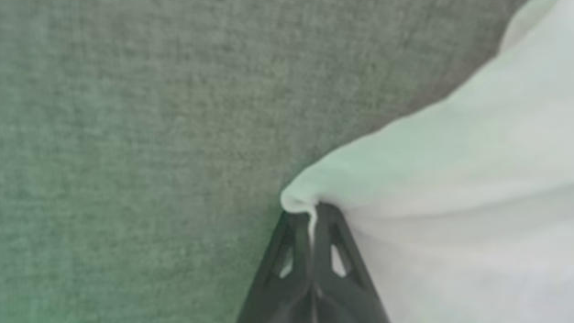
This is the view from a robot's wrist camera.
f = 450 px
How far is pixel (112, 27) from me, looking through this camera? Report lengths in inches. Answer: 2.5 in
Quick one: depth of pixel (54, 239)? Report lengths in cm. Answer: 7.6 cm
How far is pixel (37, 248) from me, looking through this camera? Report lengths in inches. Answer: 3.0 in
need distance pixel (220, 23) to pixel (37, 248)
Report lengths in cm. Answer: 4.7 cm
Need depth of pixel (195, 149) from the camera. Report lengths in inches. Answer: 2.9 in
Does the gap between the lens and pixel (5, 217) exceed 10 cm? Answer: no
